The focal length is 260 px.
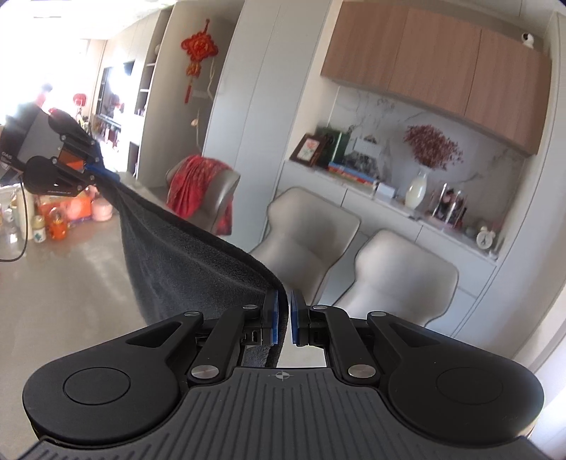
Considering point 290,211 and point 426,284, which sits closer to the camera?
point 426,284

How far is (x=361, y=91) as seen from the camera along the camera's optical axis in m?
1.458

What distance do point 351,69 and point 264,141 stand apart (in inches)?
26.66

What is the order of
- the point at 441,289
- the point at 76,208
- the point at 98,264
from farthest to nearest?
the point at 441,289 > the point at 76,208 > the point at 98,264

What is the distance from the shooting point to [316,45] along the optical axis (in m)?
1.201

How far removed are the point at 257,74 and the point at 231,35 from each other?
2.047 m

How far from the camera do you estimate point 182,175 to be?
4.313ft

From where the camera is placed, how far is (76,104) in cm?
343.9

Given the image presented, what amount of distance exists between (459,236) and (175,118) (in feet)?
10.377

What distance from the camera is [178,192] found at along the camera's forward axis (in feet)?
4.345

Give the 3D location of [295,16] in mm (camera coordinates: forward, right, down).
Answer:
(1216, 61, -1346)

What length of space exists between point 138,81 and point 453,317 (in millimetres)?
3861

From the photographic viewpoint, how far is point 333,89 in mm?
1504

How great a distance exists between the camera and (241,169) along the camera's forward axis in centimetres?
170.8

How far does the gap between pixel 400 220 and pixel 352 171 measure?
16.84 inches

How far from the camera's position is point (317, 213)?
1220 millimetres

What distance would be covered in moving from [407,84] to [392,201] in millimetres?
619

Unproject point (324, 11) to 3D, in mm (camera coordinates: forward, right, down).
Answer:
(1106, 229, -1286)

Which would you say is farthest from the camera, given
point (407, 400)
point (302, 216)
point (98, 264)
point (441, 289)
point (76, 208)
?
point (302, 216)

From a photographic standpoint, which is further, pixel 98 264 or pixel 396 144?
pixel 396 144

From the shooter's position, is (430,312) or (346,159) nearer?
(430,312)

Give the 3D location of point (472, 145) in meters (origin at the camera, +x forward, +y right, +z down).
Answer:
(1.117, 1.022, -0.488)

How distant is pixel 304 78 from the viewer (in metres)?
1.298
